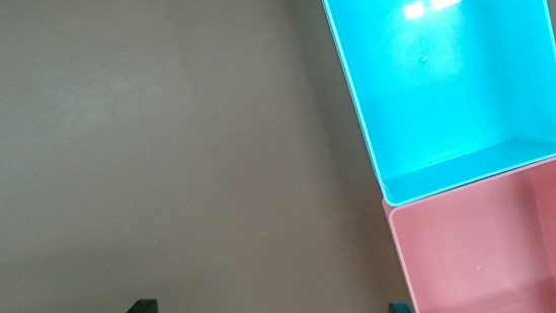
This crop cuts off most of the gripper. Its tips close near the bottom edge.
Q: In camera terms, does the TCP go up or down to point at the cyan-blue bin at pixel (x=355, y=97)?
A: Up
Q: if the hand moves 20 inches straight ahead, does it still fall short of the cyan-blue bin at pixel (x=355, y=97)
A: No
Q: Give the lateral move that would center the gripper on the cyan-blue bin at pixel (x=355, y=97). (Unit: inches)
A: Right by 3.1 inches
